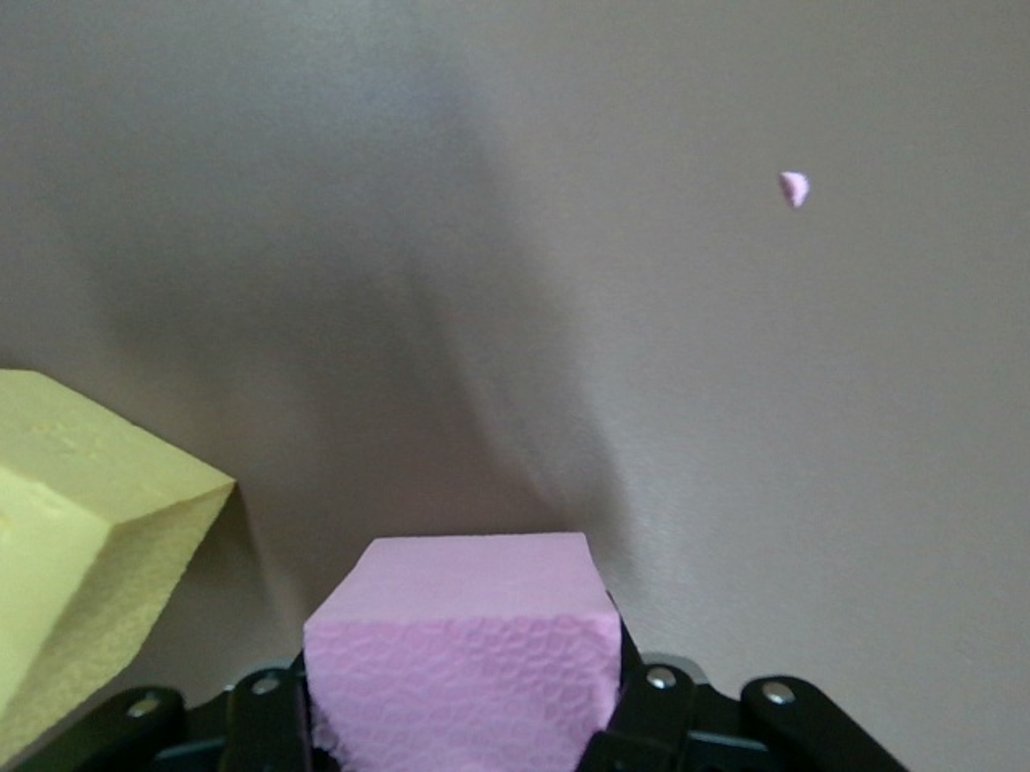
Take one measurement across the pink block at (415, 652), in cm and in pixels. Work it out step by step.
Physical size: about 5.7 cm
Edge pixels: (304, 652), (618, 652)
Size in the image = 618 - 304 = 314 px
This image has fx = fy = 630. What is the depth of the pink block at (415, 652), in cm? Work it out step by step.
Depth = focal length * physical size / size in the image = 630 * 5.7 / 314 = 11.4 cm
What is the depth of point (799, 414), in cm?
18.4
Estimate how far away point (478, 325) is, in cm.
17.7
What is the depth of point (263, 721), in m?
0.100
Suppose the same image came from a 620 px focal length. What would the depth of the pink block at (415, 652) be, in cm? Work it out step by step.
Depth = focal length * physical size / size in the image = 620 * 5.7 / 314 = 11.3 cm
